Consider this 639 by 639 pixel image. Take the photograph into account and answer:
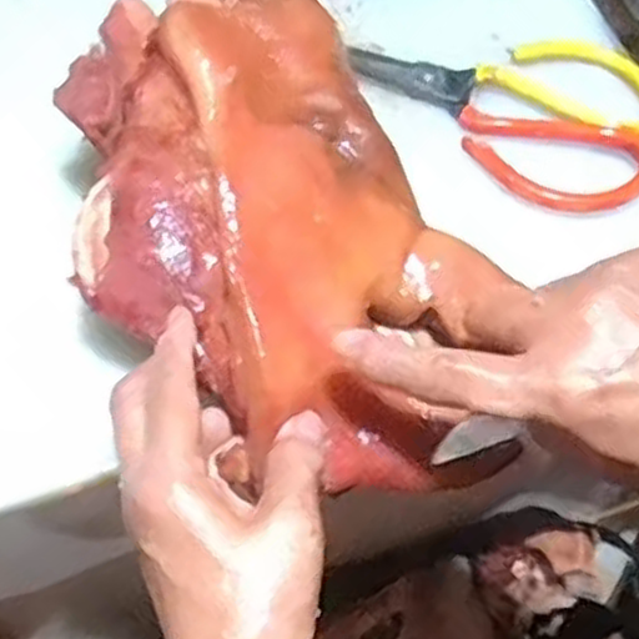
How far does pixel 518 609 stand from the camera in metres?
0.748

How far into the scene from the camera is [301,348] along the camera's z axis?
36.7 cm

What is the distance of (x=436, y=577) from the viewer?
0.757 metres

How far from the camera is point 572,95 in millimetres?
539

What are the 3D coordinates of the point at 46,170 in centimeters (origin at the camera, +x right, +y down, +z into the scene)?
(-14.9, -8.2, 49.6)

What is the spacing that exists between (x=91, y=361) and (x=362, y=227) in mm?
142

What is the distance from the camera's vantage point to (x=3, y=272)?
456 mm

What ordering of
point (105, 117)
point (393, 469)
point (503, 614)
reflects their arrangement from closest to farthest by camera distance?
1. point (393, 469)
2. point (105, 117)
3. point (503, 614)

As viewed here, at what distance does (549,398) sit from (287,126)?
178mm

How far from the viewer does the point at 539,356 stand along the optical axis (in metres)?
0.306

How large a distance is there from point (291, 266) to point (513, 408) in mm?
114

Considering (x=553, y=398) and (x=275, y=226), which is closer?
(x=553, y=398)

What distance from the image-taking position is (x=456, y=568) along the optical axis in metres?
0.765

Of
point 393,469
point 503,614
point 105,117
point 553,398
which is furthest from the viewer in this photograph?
point 503,614

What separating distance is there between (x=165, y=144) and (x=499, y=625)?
0.523 metres

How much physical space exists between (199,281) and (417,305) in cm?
9.7

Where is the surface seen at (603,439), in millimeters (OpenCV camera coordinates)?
(95, 40, 301)

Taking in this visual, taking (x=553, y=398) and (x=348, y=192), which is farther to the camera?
(x=348, y=192)

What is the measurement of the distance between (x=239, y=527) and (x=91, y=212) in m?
0.161

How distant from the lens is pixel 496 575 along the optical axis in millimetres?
759

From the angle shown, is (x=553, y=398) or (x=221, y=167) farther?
(x=221, y=167)

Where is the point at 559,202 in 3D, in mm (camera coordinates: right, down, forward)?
(129, -62, 487)

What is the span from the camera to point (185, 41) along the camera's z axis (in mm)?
394
